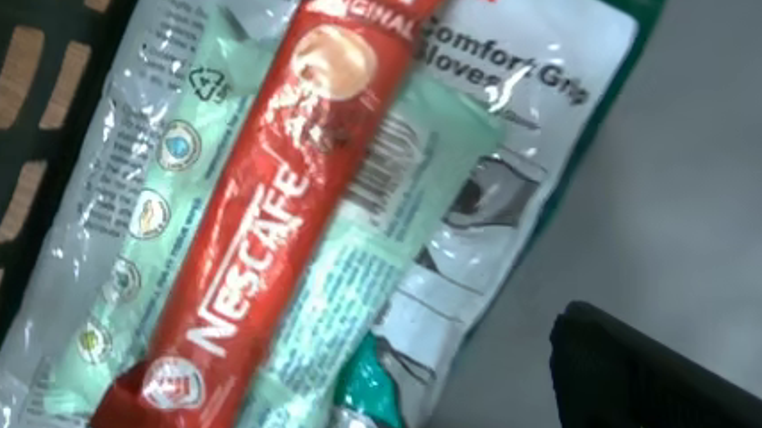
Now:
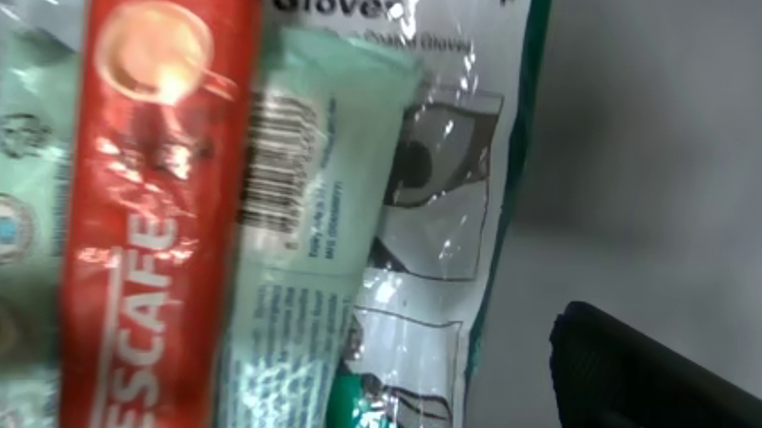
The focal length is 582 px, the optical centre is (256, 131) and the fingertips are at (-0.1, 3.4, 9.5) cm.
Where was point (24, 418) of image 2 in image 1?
[142, 280]
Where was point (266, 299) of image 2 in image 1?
[345, 254]
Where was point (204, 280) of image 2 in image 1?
[312, 227]
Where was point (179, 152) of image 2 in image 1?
[327, 134]
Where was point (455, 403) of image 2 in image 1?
[439, 378]
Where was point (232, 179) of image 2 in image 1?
[353, 165]
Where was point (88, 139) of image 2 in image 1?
[265, 105]
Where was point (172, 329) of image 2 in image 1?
[281, 251]
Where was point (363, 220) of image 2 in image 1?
[427, 223]
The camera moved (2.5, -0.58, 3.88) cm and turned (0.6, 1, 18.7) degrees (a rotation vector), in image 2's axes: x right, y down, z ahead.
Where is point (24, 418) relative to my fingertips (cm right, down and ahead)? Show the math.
Match in image 1: (142, 280)
Lens distortion: small
Corrected for the turn = (142, 280) rotated by (-0.6, -1, -18.7) degrees = (186, 317)
Parallax in x = 186 - 24 = 162 px
Pixels from centre = 186 - 256 = -70 px
Depth = (focal length * move right - pixels from centre * move ahead) / parallax = (582 * 2.5 - (-70) * 3.88) / 162 = (1455 - (-271.6)) / 162 = 1726.6 / 162 = 10.7 cm
Right of the camera = (x - centre x) * depth / focal length = (24 - 256) * 10.7 / 582 = -4.3 cm
Down from the camera = (y - centre y) * depth / focal length = (418 - 131) * 10.7 / 582 = 5.3 cm
From the fingertips = (right, down, depth) - fingertips = (-4.3, 5.3, 10.7) - (-0.1, 3.4, 9.5) = (-4.2, 1.9, 1.2) cm
Between the fingers? no
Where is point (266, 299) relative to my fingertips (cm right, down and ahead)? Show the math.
Match in image 1: (345, 254)
Lens distortion: small
Corrected for the turn = (345, 254) rotated by (-0.6, -1, -18.7) degrees = (371, 227)
Parallax in x = 371 - 266 = 105 px
Pixels from centre = 371 - 256 = 115 px
Depth = (focal length * move right - pixels from centre * move ahead) / parallax = (582 * 2.5 - 115 * 3.88) / 105 = (1455 - 446.2) / 105 = 1008.8 / 105 = 9.6 cm
Right of the camera = (x - centre x) * depth / focal length = (266 - 256) * 9.6 / 582 = 0.2 cm
Down from the camera = (y - centre y) * depth / focal length = (299 - 131) * 9.6 / 582 = 2.8 cm
From the fingertips = (right, down, depth) - fingertips = (0.2, 2.8, 9.6) - (-0.1, 3.4, 9.5) = (0.3, -0.6, 0.1) cm
Between the fingers? yes
